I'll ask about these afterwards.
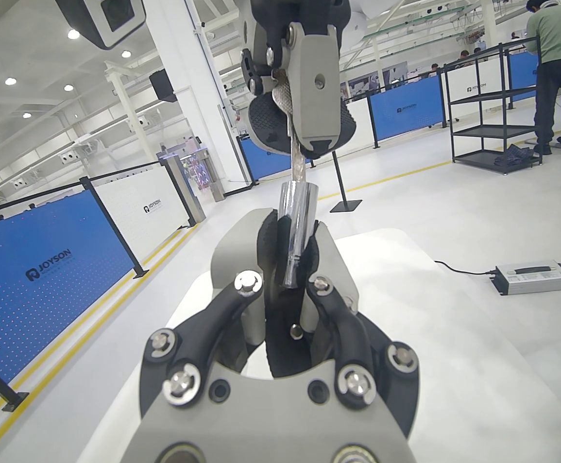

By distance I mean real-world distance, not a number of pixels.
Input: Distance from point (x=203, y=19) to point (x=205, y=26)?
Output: Around 1.4ft.
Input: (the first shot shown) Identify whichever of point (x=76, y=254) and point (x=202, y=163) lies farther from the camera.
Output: Point (x=202, y=163).
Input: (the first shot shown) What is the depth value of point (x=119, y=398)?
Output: Around 1.1ft.
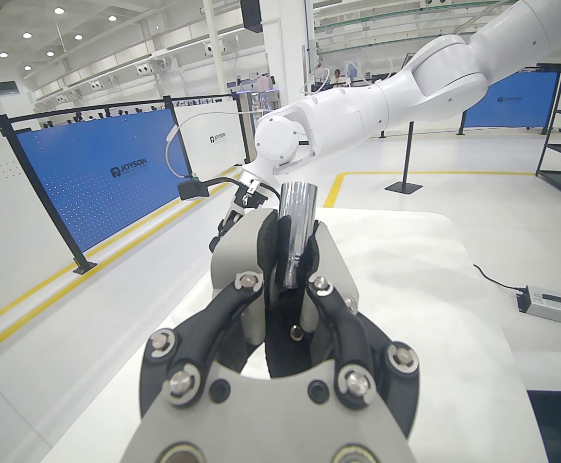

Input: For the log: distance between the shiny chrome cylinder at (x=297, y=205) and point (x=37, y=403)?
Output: Around 5.0ft.
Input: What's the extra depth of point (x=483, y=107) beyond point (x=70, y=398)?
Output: Around 10.2ft.
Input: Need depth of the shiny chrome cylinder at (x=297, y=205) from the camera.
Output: Around 0.4ft.
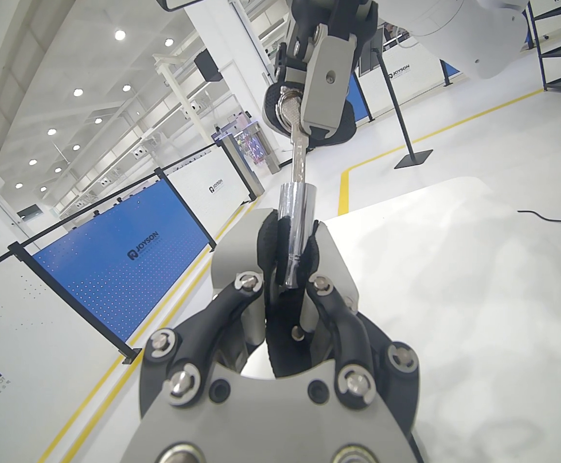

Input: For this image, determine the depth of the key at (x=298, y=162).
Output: Around 0.4ft.
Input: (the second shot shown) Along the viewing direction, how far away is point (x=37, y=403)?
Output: Around 2.9ft.
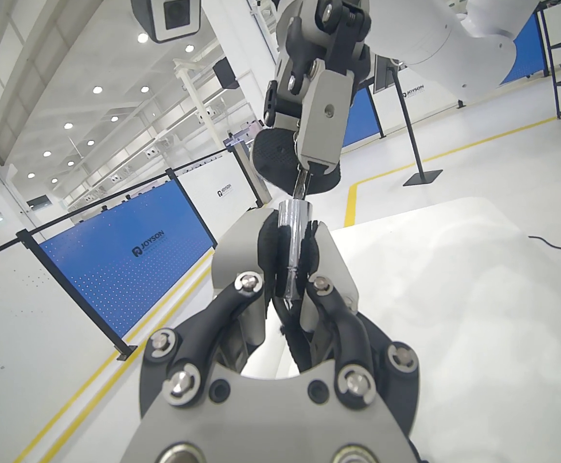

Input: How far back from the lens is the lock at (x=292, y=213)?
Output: Around 0.4ft.
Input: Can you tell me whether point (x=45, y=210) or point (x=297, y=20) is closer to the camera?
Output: Point (x=297, y=20).
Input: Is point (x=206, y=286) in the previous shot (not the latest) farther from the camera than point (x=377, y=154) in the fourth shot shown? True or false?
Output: False.
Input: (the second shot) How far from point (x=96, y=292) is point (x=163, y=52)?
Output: Around 20.0ft.
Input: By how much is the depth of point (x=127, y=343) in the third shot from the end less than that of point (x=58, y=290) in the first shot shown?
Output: 2.0ft.
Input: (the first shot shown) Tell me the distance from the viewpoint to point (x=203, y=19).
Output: Around 15.2ft.
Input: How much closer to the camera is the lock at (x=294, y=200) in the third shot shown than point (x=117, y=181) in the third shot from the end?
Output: 6.3ft.
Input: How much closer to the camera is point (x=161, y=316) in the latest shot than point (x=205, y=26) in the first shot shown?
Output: 7.5ft.
